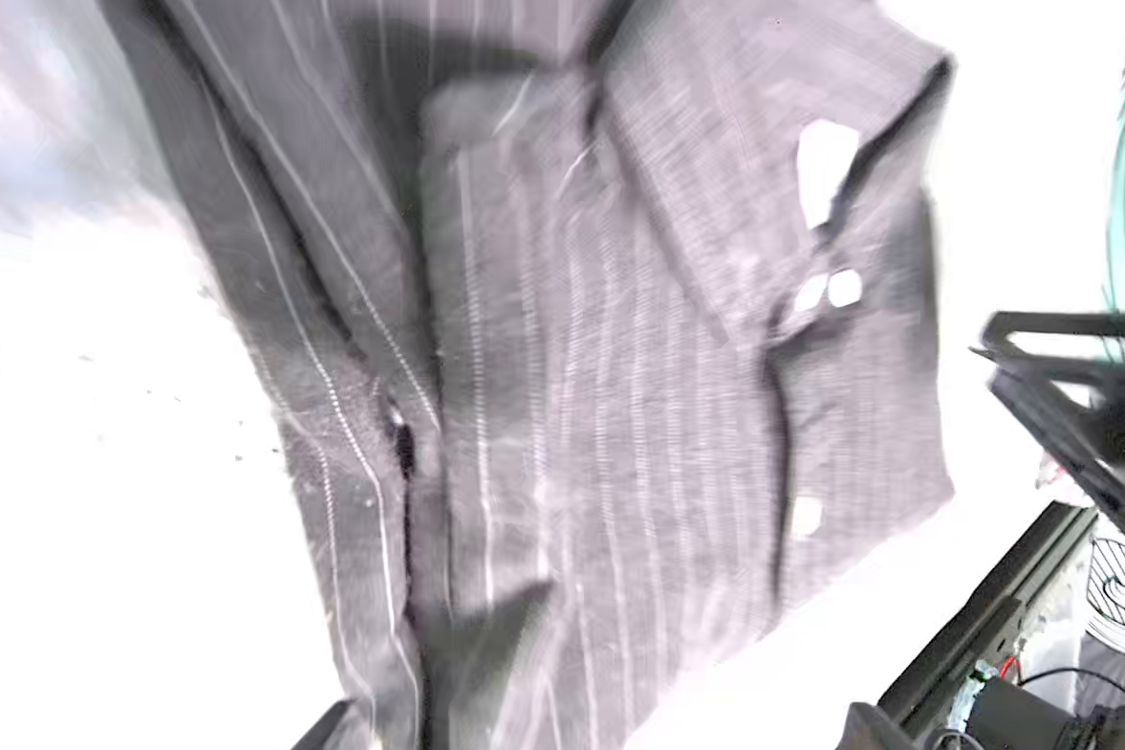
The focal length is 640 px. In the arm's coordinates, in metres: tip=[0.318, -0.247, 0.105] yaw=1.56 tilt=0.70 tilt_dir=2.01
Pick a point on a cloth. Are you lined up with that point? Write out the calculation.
Cloth: pixel (495, 463)
Going straight down, the gripper lands at: (387, 525)
Offset right in the image ≈ 0.021 m
Offset up in the image ≈ 0.015 m
Image right, in the arm's axes = (cos(yaw), sin(yaw)) = (cos(1.56), sin(1.56)) = (0.011, 1.000)
Image up, in the arm's axes = (-sin(yaw), cos(yaw)) = (-1.000, 0.011)
Move = offset right × image right + offset up × image up = 0.021 × (0.011, 1.000) + 0.015 × (-1.000, 0.011) = (-0.015, 0.021) m
Goal = tip + move = (0.318, -0.247) + (-0.015, 0.021) = (0.303, -0.226) m
Length of the move = √((-0.015)² + 0.021²) = 0.026 m
Lined up (within 0.02 m)? 0.026 ≥ 0.02, so no
